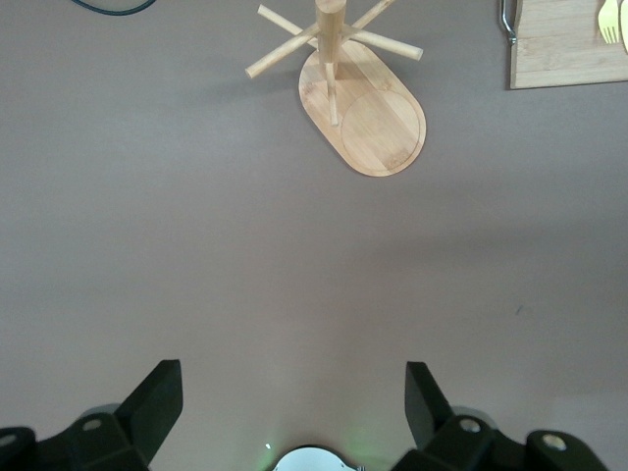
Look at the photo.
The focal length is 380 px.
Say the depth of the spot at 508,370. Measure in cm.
~67.3 cm
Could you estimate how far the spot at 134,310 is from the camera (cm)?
~66.2 cm
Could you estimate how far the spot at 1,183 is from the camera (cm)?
~61.7 cm
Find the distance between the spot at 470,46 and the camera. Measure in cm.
~55.6 cm
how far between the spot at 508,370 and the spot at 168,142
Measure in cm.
~69.7 cm
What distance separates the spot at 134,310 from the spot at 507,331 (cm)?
~65.1 cm
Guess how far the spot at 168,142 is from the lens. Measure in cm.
~59.7 cm
